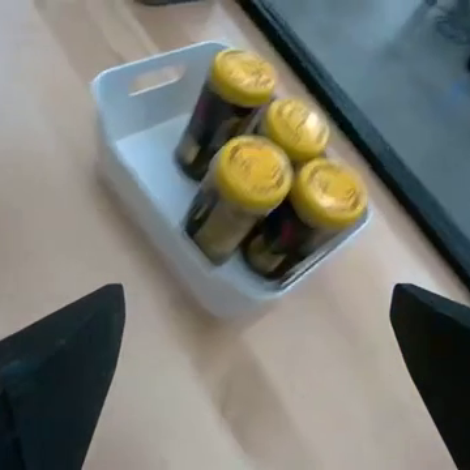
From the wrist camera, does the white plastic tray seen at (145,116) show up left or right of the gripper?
Going by the photo, left.

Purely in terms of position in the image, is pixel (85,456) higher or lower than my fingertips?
Pixel (85,456) is lower in the image.

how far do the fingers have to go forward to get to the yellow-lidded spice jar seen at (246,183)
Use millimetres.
Approx. 147 mm.

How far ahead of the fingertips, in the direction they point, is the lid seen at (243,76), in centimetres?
Estimated 21.0 cm.

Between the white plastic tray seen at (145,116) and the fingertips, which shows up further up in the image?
In the image, the white plastic tray seen at (145,116) appears further up.

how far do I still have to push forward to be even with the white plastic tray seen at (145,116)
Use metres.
0.279 m in the pointing direction.

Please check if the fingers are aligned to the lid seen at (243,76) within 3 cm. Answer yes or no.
No

